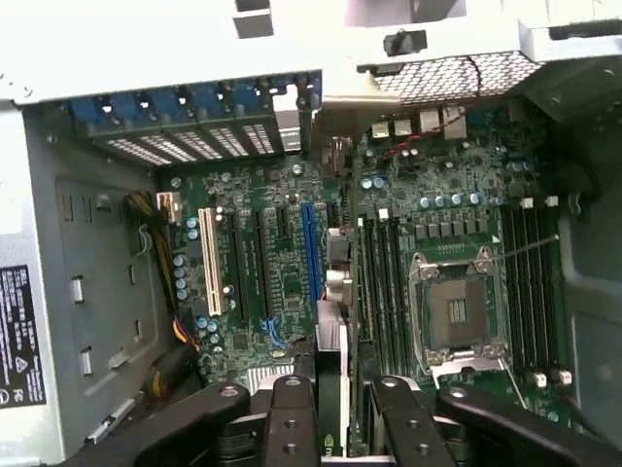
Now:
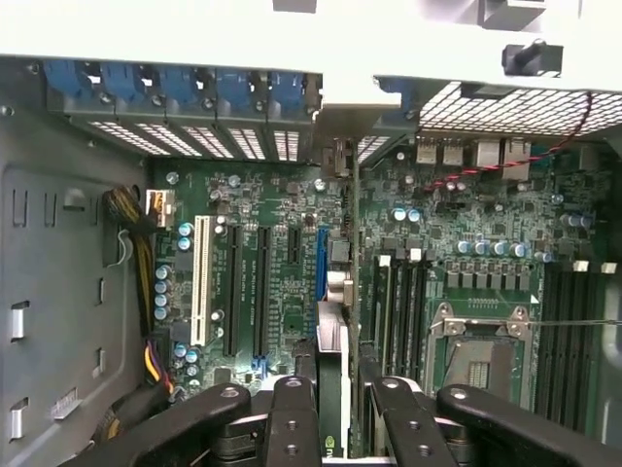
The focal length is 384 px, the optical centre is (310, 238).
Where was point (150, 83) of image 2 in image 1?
[146, 105]
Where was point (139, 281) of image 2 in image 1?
[161, 269]
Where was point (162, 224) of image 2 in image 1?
[173, 219]
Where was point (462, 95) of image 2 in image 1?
[371, 76]
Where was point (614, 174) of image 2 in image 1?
[549, 123]
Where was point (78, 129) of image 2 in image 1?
[99, 149]
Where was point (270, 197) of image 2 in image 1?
[257, 185]
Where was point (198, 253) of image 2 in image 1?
[205, 240]
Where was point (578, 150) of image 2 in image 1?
[507, 106]
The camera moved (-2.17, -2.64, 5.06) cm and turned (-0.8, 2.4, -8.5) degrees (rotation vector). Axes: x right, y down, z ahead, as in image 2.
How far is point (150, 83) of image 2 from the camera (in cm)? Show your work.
Match in image 1: (146, 105)
Lens distortion: small
With the camera's turn undone = (146, 105) rotated by (0.8, -2.4, 8.5) degrees = (148, 72)
Shift in y = 72 - 83 = -11 px
Pixels from centre = 72 - 238 = -166 px
Depth = (focal length * move down - pixels from centre * move ahead) / shift = (384 * (-2.64) - (-166) * 5.06) / (-11) = (-1013.76 - (-839.96)) / (-11) = -173.8 / (-11) = 15.8 cm
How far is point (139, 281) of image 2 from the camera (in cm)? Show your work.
Match in image 1: (161, 269)
Lens distortion: small
With the camera's turn undone = (161, 269) rotated by (0.8, -2.4, 8.5) degrees = (140, 240)
Shift in y = 240 - 281 = -41 px
Pixels from centre = 240 - 238 = 2 px
Depth = (focal length * move down - pixels from centre * move ahead) / shift = (384 * (-2.64) - 2 * 5.06) / (-41) = (-1013.76 - 10.12) / (-41) = -1023.88 / (-41) = 25.0 cm
